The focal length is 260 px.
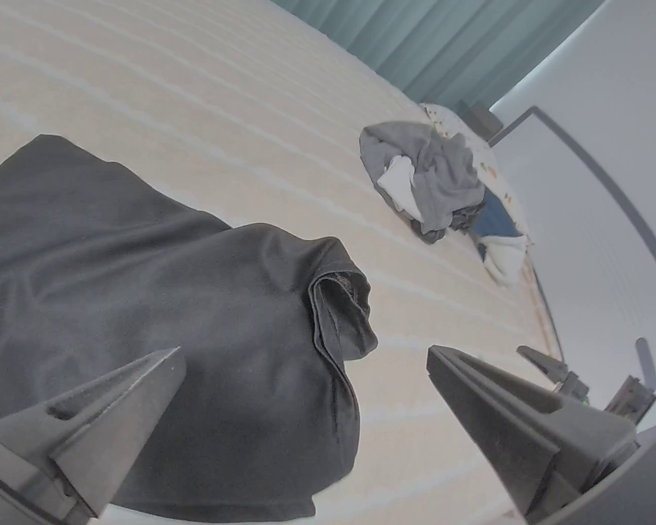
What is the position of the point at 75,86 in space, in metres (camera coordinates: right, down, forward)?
(-0.259, -0.172, 0.160)

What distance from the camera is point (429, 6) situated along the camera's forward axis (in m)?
0.934

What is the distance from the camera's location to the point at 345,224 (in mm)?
327

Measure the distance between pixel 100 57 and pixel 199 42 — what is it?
7.72 inches

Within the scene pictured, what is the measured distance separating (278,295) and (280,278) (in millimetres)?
14

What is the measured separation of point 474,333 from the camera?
0.416m

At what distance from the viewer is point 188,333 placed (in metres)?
0.150

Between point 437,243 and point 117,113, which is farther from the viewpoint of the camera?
point 437,243

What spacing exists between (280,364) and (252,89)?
38.4 cm

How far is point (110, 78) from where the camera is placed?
0.192 meters

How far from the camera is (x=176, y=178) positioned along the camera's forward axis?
0.206m

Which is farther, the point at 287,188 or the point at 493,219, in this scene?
the point at 493,219

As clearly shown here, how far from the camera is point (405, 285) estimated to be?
0.349m

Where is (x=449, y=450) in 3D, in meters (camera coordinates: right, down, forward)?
(0.142, 0.220, 0.265)

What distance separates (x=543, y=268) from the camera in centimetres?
83.5

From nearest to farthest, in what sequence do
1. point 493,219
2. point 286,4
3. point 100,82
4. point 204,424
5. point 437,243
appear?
1. point 204,424
2. point 100,82
3. point 437,243
4. point 493,219
5. point 286,4

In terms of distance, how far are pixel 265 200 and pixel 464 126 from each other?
116.4 cm

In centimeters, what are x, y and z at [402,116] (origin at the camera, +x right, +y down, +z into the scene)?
(26.2, -48.2, 80.0)

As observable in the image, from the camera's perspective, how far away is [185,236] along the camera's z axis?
175mm

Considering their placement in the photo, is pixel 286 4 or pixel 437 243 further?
pixel 286 4

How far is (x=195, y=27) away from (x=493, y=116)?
63.33 inches

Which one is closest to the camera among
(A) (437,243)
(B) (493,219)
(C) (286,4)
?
(A) (437,243)

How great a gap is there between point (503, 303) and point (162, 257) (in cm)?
66.8
